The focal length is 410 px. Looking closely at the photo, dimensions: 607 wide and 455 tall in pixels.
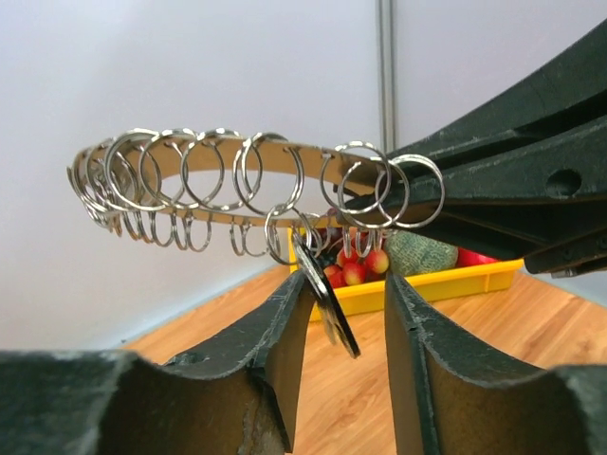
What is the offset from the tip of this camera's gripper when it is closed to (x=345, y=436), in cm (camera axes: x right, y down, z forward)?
(3.4, 22.7, 32.7)

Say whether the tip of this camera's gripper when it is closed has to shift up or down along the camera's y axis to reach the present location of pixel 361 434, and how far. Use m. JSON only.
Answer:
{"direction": "down", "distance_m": 0.225}

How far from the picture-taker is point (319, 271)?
0.414ft

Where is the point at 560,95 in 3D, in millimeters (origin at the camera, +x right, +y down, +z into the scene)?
(73, -38, 109)

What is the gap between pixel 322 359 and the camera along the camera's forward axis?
0.584 m

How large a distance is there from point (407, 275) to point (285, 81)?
1.290 ft

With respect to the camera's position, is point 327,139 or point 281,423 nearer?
point 281,423

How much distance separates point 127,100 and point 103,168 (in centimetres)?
52.5

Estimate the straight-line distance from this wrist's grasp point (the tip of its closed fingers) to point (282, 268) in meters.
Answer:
0.651

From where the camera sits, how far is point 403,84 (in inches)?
32.66

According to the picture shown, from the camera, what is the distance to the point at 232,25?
642 millimetres

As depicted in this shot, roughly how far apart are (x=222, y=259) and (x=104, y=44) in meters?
0.375

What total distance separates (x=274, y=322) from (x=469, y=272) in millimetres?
578

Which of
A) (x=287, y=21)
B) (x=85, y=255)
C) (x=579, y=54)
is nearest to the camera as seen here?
(x=579, y=54)

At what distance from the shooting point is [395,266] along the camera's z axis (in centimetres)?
64.0

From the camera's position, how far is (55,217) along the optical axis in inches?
23.16

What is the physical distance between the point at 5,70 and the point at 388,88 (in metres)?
0.629

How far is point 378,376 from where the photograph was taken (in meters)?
0.542

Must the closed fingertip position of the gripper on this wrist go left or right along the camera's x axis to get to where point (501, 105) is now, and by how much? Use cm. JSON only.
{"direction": "right", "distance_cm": 4.7}

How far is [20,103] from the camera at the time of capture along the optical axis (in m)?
0.529

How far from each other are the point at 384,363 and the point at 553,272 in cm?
44.1

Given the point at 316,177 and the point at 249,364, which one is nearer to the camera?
the point at 249,364

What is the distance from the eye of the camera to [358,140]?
2.853ft

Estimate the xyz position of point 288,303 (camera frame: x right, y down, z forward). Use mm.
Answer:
(-4, 20, 108)

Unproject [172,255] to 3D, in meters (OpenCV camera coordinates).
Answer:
(-0.214, 0.046, 0.705)

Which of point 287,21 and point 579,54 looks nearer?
point 579,54

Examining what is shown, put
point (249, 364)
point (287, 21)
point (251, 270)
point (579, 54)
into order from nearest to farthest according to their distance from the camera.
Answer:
point (249, 364)
point (579, 54)
point (287, 21)
point (251, 270)
